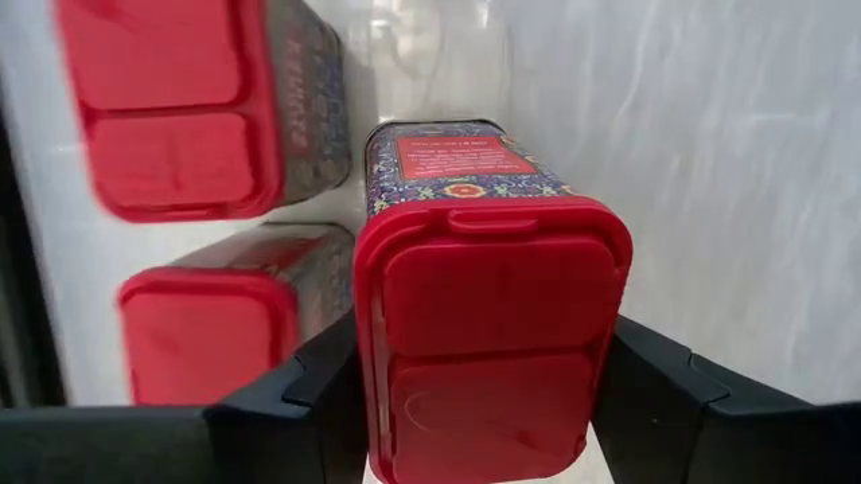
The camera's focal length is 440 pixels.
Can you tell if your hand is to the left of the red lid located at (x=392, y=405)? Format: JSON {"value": false}
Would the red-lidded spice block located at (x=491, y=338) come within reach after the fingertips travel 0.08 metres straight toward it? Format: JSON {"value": true}
